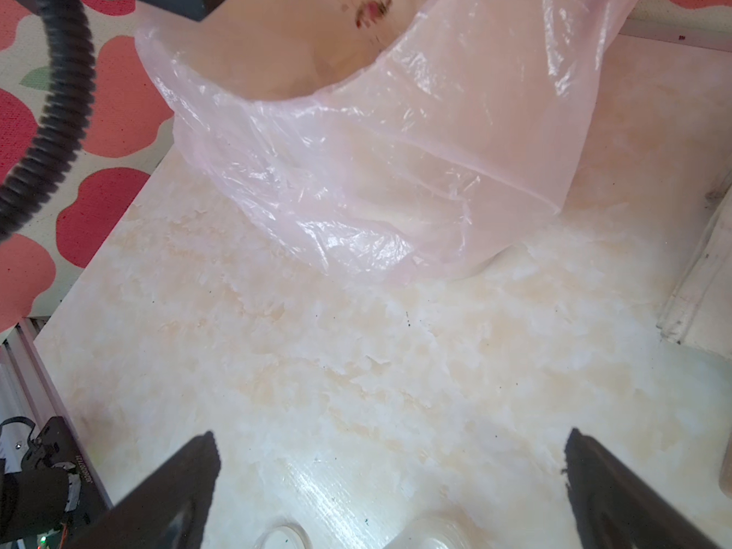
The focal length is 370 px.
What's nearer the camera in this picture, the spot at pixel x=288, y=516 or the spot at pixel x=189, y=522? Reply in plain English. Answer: When the spot at pixel x=288, y=516 and the spot at pixel x=189, y=522 are compared by distance to the camera, the closer is the spot at pixel x=189, y=522.
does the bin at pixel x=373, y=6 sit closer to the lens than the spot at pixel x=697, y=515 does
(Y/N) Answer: N
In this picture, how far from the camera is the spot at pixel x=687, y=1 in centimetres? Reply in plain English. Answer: The spot at pixel x=687, y=1 sits 33.1 cm from the camera.
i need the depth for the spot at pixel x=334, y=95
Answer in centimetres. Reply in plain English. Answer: Measured from the camera, the spot at pixel x=334, y=95 is 11.6 cm away.
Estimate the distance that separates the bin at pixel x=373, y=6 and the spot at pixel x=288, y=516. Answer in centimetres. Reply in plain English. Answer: Going straight from the bin at pixel x=373, y=6 to the spot at pixel x=288, y=516 covers 43.5 cm.
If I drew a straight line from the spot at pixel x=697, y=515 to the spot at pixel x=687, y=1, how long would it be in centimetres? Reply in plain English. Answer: The real-world distance between the spot at pixel x=697, y=515 and the spot at pixel x=687, y=1 is approximately 42.7 cm.
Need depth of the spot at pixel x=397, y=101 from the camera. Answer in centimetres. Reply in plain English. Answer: The distance between the lens and the spot at pixel x=397, y=101 is 11.4 cm.
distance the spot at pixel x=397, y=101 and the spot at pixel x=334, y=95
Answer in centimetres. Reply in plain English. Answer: distance from the spot at pixel x=397, y=101 to the spot at pixel x=334, y=95 is roughly 2.0 cm
